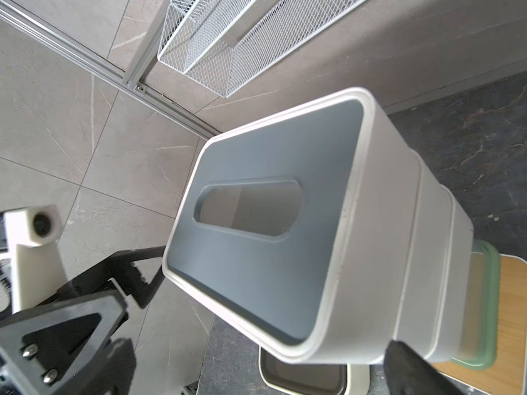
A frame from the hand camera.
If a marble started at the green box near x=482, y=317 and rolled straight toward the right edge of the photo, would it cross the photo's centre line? no
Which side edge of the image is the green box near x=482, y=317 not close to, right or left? left
